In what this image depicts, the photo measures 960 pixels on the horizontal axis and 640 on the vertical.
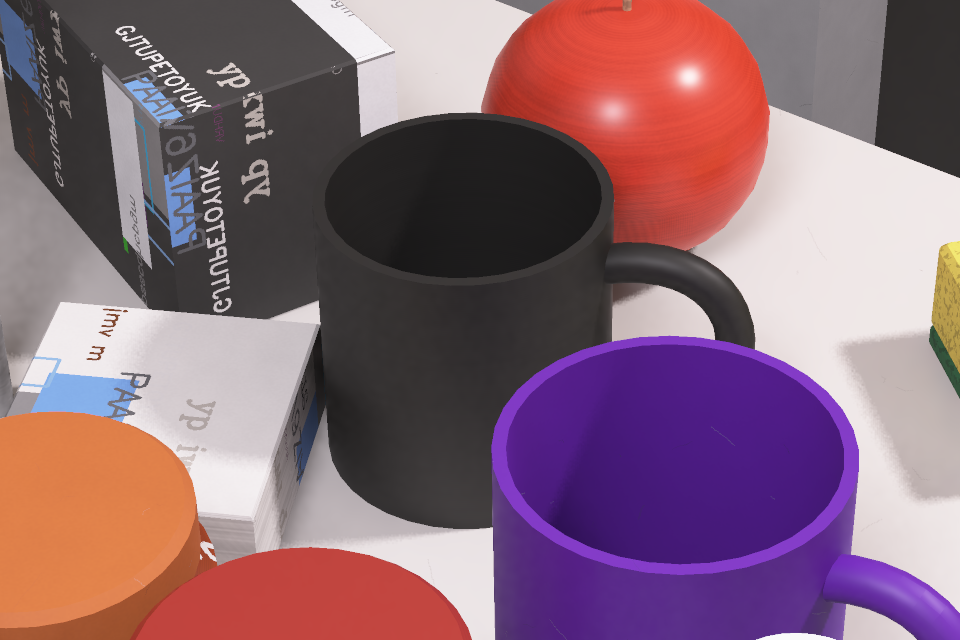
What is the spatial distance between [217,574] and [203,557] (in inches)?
1.49

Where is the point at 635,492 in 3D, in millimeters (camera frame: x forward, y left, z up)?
(585, -35, -39)

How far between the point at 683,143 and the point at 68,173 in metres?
0.182

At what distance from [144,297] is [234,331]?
63 millimetres

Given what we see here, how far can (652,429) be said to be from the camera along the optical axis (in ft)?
1.882

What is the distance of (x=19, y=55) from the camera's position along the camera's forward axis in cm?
75.3

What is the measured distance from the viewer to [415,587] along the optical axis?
0.474 metres

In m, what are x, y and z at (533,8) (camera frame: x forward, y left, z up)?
(2.224, -0.046, 0.266)

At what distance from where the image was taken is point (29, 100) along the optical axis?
0.760 m

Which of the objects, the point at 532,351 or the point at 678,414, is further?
the point at 532,351

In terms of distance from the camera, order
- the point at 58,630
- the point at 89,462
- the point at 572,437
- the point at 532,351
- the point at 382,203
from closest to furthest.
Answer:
the point at 58,630
the point at 89,462
the point at 572,437
the point at 532,351
the point at 382,203

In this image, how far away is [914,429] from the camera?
681 millimetres

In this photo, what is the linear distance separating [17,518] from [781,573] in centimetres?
14.9

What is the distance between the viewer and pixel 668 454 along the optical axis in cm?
57.8

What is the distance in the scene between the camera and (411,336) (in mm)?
618

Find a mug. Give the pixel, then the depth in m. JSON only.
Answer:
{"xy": [467, 337], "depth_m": 0.616}

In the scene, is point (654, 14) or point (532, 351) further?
point (654, 14)

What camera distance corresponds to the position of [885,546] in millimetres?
645
